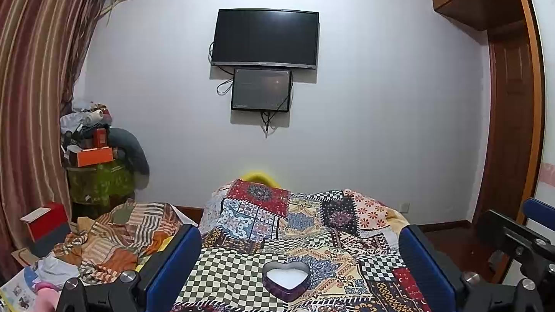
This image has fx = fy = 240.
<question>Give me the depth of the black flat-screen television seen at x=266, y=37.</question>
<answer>around 146.0 centimetres</answer>
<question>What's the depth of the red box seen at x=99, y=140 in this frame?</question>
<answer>around 112.9 centimetres</answer>
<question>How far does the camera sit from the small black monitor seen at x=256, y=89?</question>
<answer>around 151.9 centimetres</answer>
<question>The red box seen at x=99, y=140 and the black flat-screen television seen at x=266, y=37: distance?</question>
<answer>around 133.5 centimetres</answer>
